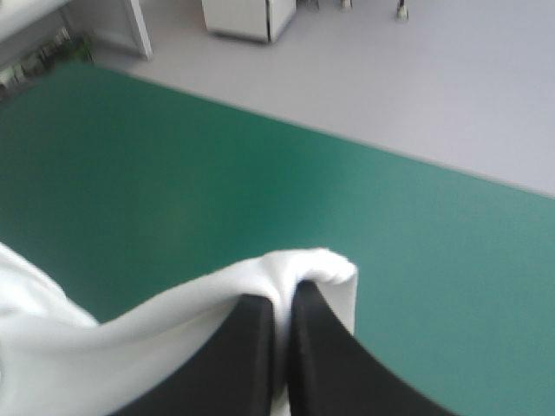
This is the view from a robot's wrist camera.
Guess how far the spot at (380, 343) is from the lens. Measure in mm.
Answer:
533 millimetres
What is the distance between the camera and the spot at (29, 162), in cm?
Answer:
75.8 centimetres
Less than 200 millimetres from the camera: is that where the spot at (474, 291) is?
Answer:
Nope
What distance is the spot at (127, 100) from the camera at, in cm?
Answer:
87.2 centimetres
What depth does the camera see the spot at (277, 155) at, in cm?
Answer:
76.0 centimetres
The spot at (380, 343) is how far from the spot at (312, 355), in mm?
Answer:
500 millimetres
